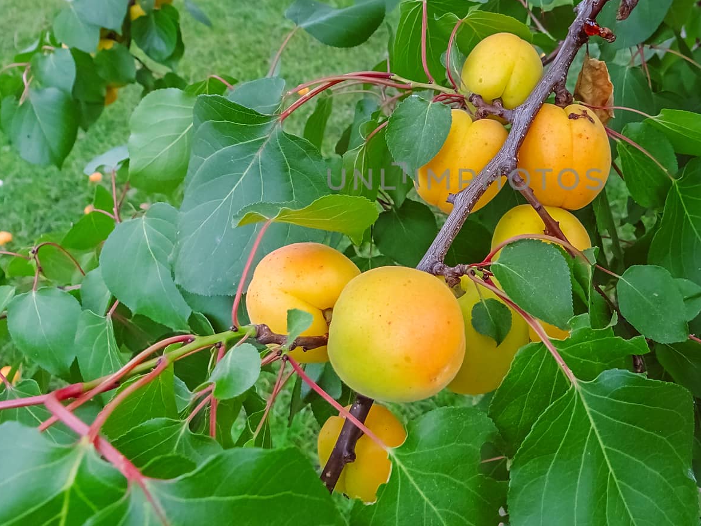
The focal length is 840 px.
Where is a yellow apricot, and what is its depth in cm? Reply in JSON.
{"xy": [397, 334], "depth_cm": 26.9}
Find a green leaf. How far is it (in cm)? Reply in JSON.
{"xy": [550, 378], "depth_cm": 28.9}
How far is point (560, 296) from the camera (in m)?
0.29
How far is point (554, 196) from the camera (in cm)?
35.7
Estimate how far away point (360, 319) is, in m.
0.27
